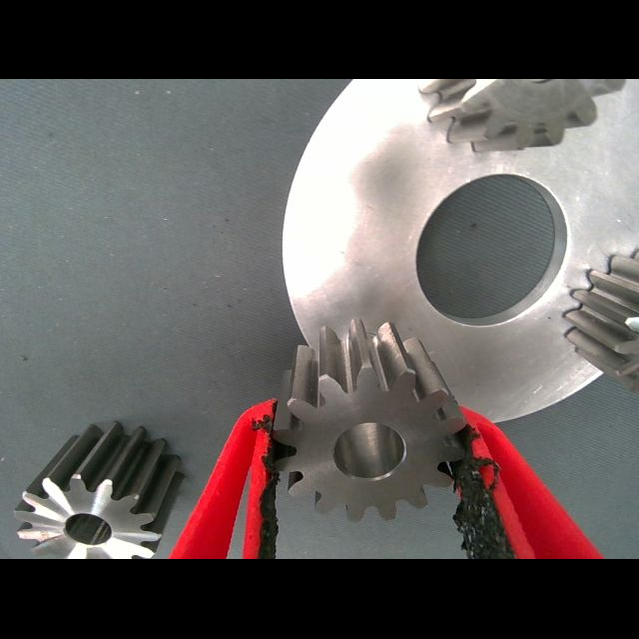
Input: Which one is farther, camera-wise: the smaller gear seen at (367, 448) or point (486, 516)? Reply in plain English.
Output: Of the smaller gear seen at (367, 448) and point (486, 516), the more distant from the viewpoint is the smaller gear seen at (367, 448).
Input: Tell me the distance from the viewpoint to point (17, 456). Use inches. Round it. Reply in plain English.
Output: Point (17, 456) sits 6 in from the camera.
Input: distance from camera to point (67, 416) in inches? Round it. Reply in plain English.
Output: Point (67, 416) lies at roughly 6 in from the camera.
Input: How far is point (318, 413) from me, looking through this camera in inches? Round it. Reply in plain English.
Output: Point (318, 413) sits 3 in from the camera.
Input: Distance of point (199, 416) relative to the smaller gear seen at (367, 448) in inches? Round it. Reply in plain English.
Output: The distance of the smaller gear seen at (367, 448) from point (199, 416) is about 4 in.
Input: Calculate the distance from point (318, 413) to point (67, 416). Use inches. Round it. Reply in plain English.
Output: The estimated distance from point (67, 416) to point (318, 413) is 5 in.
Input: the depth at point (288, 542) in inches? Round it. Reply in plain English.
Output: The range from the camera to point (288, 542) is 8 in.
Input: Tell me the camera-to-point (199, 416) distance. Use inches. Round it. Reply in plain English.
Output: The distance from the camera to point (199, 416) is 6 in.
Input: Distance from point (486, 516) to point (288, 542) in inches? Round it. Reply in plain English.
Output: A string stretched from point (288, 542) to point (486, 516) would measure 6 in.
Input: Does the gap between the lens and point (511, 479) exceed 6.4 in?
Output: no
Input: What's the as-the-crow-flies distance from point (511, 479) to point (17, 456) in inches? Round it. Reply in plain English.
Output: From point (511, 479) to point (17, 456) it is 7 in.
